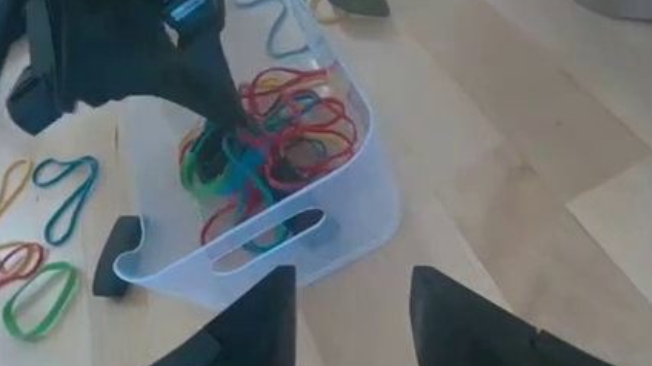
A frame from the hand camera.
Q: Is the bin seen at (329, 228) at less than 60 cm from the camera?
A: Yes
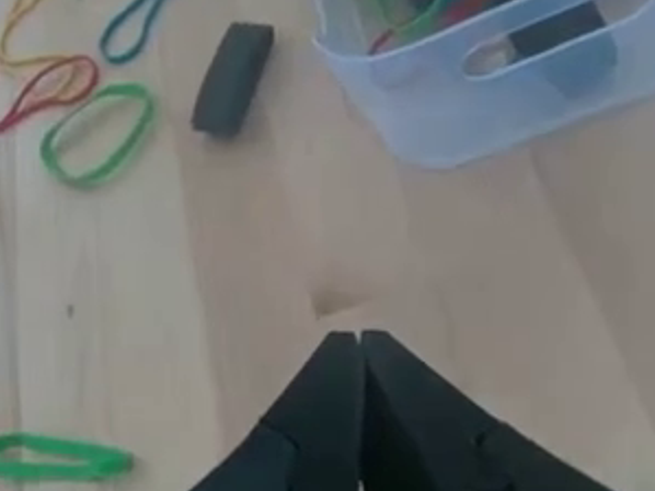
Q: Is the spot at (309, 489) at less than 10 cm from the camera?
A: Yes
